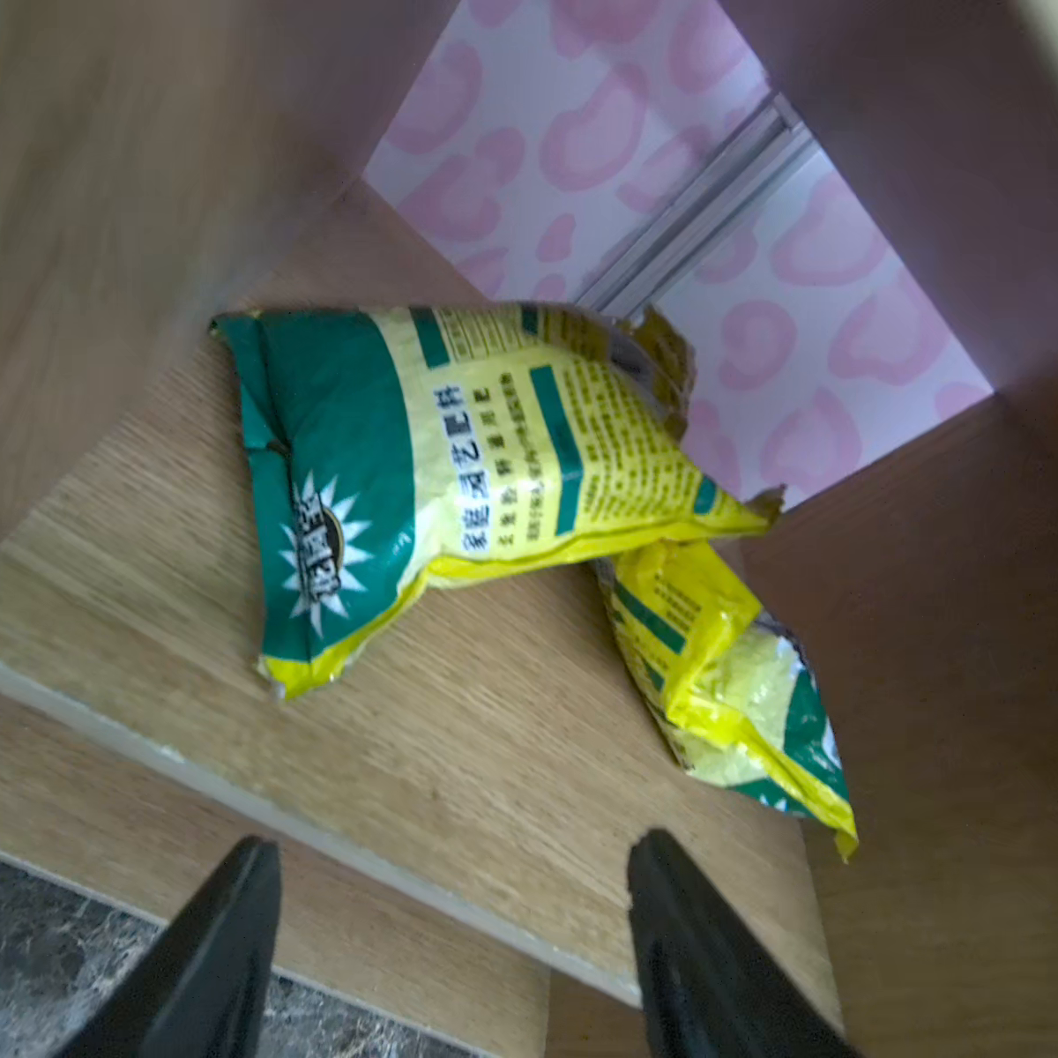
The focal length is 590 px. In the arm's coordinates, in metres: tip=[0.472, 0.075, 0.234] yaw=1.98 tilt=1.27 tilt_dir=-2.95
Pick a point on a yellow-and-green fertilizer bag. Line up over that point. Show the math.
Yellow-and-green fertilizer bag: at (692, 674)
Spot straight below the gripper: (319, 925)
Error right in the picture ≈ 0.090 m
Error up in the picture ≈ 0.066 m
Picture right, in the arm's axes = (cos(yaw), sin(yaw)) = (cos(1.98), sin(1.98)) = (-0.398, 0.917)
Picture up, in the arm's axes = (-sin(yaw), cos(yaw)) = (-0.917, -0.398)
Move = error right · picture right + error up · picture up = 0.090 · (-0.398, 0.917) + 0.066 · (-0.917, -0.398) = (-0.096, 0.056) m
Target = tip + move = (0.472, 0.075) + (-0.096, 0.056) = (0.376, 0.131) m
Length of the move = √((-0.096)² + 0.056²) = 0.111 m
Already lined up (within 0.02 m)? 0.111 ≥ 0.02, so no
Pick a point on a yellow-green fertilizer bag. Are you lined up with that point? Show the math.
Yellow-green fertilizer bag: at (463, 450)
Spot straight below the gripper: (319, 925)
Error right in the picture ≈ -0.004 m
Error up in the picture ≈ 0.086 m
Picture right, in the arm's axes = (cos(yaw), sin(yaw)) = (cos(1.98), sin(1.98)) = (-0.398, 0.917)
Picture up, in the arm's axes = (-sin(yaw), cos(yaw)) = (-0.917, -0.398)
Move = error right · picture right + error up · picture up = -0.004 · (-0.398, 0.917) + 0.086 · (-0.917, -0.398) = (-0.077, -0.038) m
Target = tip + move = (0.472, 0.075) + (-0.077, -0.038) = (0.395, 0.037) m
Length of the move = √((-0.077)² + (-0.038)²) = 0.086 m
Lined up (within 0.02 m)? 0.086 ≥ 0.02, so no
